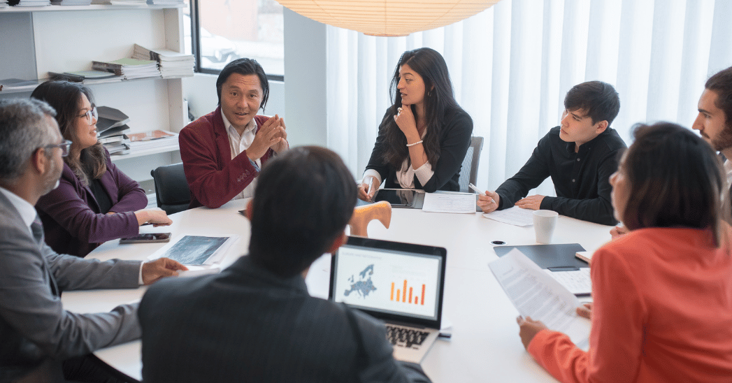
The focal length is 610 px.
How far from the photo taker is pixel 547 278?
150cm

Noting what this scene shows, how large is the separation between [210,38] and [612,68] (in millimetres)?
3055

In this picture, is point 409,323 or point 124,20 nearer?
point 409,323

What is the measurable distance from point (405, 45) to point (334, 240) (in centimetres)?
290

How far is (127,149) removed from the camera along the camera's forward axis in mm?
3661

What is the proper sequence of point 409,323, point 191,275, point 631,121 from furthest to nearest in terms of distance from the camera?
point 631,121
point 191,275
point 409,323

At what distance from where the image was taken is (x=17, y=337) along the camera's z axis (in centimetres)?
135

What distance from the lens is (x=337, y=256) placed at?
144 centimetres

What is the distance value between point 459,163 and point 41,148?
1804 mm

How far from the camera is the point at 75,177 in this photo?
2.09m

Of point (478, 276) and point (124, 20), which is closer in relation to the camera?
point (478, 276)

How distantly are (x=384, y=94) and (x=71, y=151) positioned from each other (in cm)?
209

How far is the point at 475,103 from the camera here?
3.46 meters

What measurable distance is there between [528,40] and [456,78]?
1.56 feet

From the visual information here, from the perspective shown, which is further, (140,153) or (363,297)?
(140,153)

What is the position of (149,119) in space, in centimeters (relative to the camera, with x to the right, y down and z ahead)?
(-148, -49, 413)

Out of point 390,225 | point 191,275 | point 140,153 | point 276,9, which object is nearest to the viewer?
point 191,275

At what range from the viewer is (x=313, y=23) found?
4003 mm

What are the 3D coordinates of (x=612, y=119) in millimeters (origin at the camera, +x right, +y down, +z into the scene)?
(982, -288, 2418)

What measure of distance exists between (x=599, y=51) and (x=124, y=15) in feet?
9.51

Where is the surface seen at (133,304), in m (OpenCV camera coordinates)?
(-0.55, 0.27, 1.43)

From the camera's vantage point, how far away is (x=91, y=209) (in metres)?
2.17

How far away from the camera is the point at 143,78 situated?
3.76 metres
